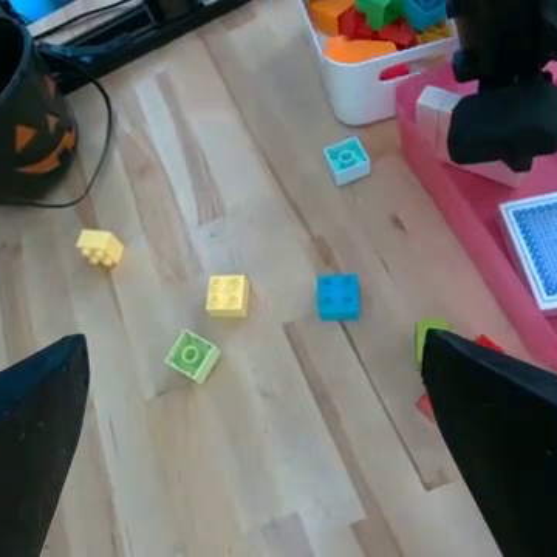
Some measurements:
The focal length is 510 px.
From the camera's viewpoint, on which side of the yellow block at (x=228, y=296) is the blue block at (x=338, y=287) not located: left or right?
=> left
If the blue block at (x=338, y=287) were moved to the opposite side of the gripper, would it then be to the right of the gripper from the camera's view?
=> no
